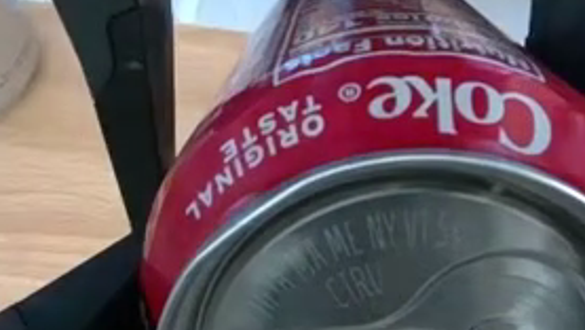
Input: Say the depth of the point at column 83, row 172.
Output: 11.2 in
Input: The point at column 83, row 172 is how far from the point at column 108, row 58?
Output: 6.9 in
Input: Quick one: the point at column 112, row 87 or the point at column 195, row 79, which is farther out from the camera?
Output: The point at column 195, row 79
